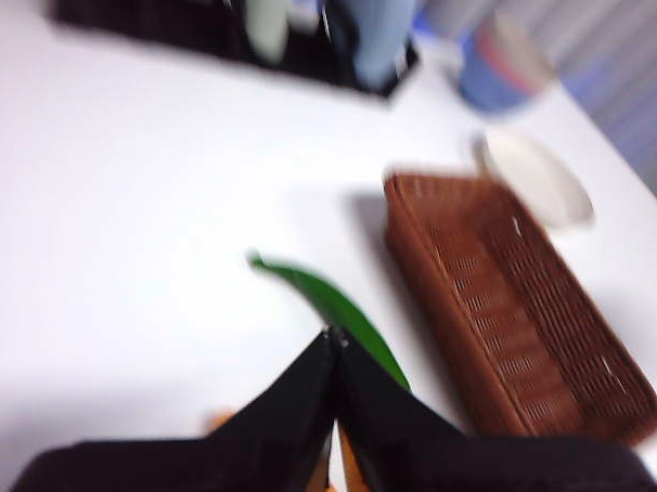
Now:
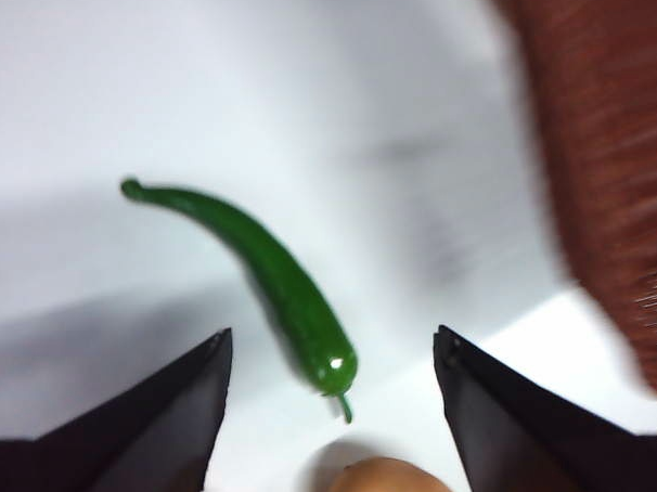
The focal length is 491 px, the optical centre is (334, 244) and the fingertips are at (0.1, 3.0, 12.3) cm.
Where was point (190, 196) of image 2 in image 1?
[301, 275]
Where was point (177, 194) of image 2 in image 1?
[290, 272]
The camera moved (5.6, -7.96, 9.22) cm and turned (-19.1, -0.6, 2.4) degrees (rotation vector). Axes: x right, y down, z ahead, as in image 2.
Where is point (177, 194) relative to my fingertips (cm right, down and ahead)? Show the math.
Same point in image 1: (290, 272)
Lens distortion: small
With the camera's turn undone = (290, 272) rotated by (19.1, 0.6, -2.4) degrees = (291, 107)
Disparity in x = 291 - 177 = 114 px
Pixels from centre = 291 - 334 = -43 px
Depth = (focal length * move right - pixels from centre * move ahead) / disparity = (491 * 5.6 - (-43) * 9.22) / 114 = (2749.6 - (-396.46)) / 114 = 3146.06 / 114 = 27.6 cm
Right of the camera = (x - centre x) * depth / focal length = (177 - 334) * 27.6 / 491 = -8.8 cm
Down from the camera = (y - centre y) * depth / focal length = (194 - 244) * 27.6 / 491 = -2.8 cm
From the fingertips = (right, down, depth) - fingertips = (-8.8, -2.8, 27.6) - (0.1, 3.0, 12.3) = (-8.9, -5.8, 15.3) cm
Between the fingers? no
